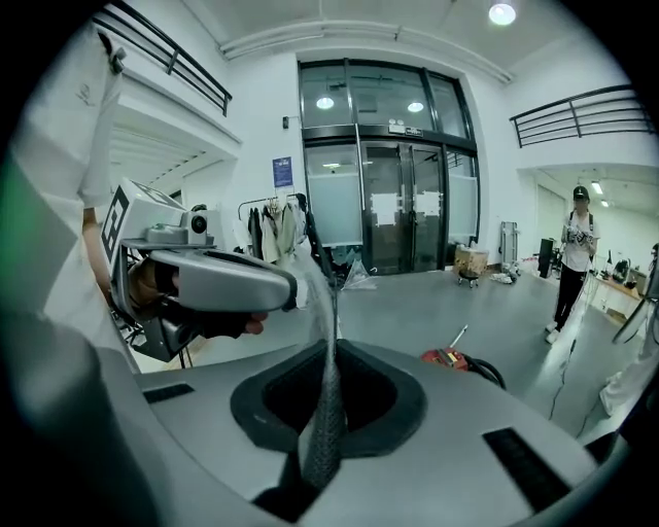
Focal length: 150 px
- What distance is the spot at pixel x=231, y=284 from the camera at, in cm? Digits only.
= 9.3
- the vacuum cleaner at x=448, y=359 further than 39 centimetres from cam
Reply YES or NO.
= YES
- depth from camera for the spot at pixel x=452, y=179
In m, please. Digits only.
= 2.448
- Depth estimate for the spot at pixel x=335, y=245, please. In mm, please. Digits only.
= 2834
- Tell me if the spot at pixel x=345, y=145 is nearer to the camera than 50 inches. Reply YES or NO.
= NO
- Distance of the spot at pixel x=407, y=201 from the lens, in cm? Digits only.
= 257.7
